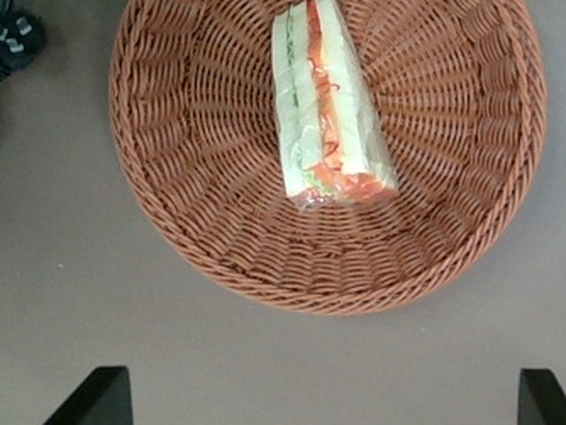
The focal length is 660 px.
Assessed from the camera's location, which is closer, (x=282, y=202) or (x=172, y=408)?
(x=282, y=202)

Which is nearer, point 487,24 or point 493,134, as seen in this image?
point 487,24

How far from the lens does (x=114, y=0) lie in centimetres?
49.7

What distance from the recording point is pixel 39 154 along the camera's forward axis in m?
0.546

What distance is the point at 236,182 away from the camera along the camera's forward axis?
50.7cm

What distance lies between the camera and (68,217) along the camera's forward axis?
558 millimetres

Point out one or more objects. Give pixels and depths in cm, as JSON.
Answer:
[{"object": "sandwich", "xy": [326, 105], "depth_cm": 38.9}, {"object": "basket", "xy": [477, 195], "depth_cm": 45.2}]

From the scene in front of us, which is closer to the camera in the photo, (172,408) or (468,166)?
(468,166)

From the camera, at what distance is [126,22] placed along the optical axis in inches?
17.53

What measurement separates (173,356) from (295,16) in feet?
0.998

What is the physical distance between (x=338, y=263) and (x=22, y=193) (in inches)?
10.27

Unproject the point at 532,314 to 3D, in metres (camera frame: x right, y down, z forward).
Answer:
(0.199, 0.082, 0.508)

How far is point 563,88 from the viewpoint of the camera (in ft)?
1.481

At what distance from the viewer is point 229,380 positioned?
0.576 metres

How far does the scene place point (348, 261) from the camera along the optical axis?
49.5 cm

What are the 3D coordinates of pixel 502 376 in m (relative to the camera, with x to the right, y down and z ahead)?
(0.180, 0.135, 0.529)

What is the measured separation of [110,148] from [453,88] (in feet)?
0.878

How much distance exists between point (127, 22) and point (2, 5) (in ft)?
0.408
